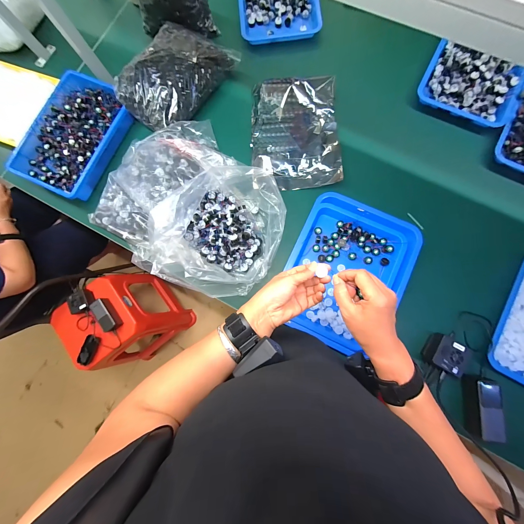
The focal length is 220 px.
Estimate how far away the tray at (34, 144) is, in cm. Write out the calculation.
Opposite edges: (105, 82), (44, 187)
Actual size ≈ 37.5 cm
Apparent size = √((105 - 44)² + (187 - 82)²) = 121 px
Depth = focal length × actual size / apparent size = 220 × 37.5 / 121 = 68.2 cm
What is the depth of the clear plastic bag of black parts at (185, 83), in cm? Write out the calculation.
Opposite edges: (205, 37), (135, 118)
Actual size ≈ 33.0 cm
Apparent size = √((205 - 135)² + (118 - 37)²) = 107 px
Depth = focal length × actual size / apparent size = 220 × 33.0 / 107 = 67.9 cm
